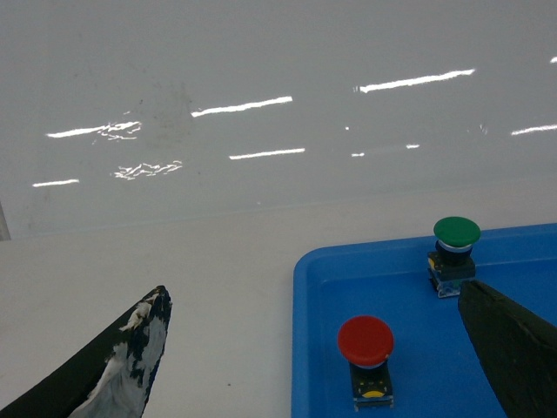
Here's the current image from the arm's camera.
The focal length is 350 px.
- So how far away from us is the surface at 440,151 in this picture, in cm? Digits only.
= 51
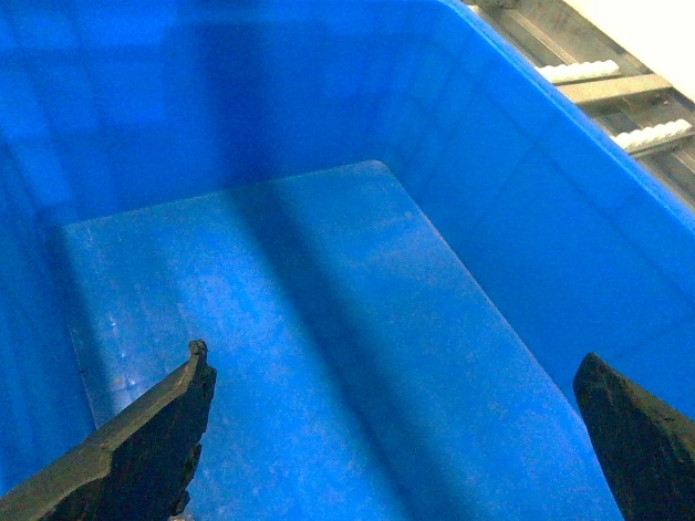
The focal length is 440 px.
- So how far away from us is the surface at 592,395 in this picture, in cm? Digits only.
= 9
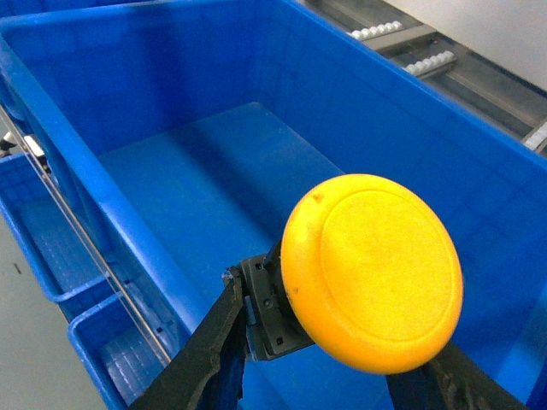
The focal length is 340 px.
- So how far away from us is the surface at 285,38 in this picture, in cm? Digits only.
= 44
